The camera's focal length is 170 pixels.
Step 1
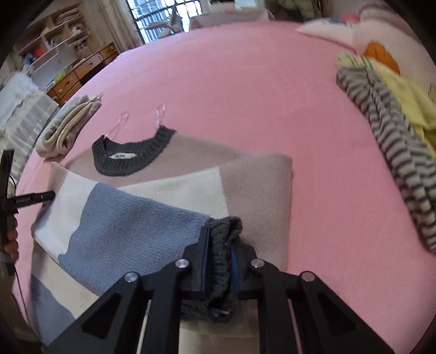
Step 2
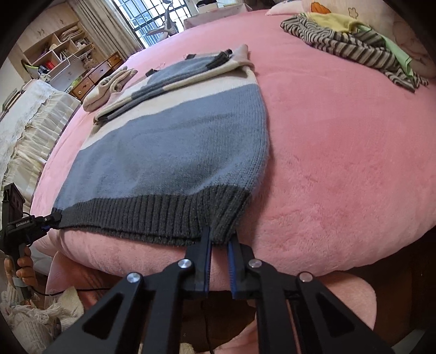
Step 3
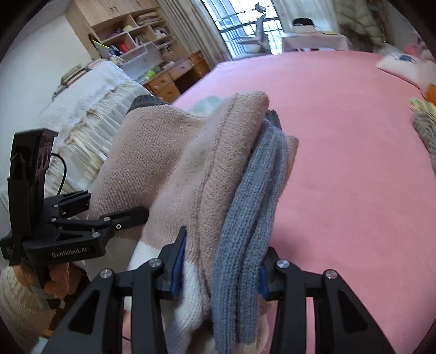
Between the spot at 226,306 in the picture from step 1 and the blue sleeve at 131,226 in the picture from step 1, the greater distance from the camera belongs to the blue sleeve at 131,226 in the picture from step 1.
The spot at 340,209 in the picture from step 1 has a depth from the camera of 14 cm.
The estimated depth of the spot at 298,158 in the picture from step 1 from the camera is 18 cm.
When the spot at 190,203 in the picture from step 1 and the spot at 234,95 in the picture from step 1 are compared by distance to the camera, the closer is the spot at 190,203 in the picture from step 1.
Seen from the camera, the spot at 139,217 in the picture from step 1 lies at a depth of 15 cm.
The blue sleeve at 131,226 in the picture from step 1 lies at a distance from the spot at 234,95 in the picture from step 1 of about 25 cm.
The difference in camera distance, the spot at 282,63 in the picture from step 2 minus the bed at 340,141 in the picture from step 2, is 11 cm.
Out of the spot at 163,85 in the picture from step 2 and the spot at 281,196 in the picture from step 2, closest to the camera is the spot at 281,196 in the picture from step 2.
